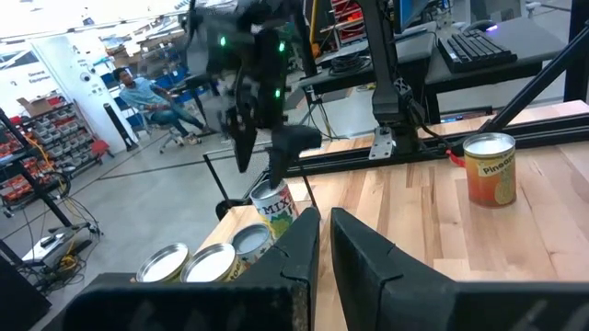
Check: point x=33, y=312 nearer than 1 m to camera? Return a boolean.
False
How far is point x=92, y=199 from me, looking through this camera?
About 4.2 m
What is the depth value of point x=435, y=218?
About 0.5 m
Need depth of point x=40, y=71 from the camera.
About 4.7 m
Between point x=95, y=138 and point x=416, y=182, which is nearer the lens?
Point x=416, y=182
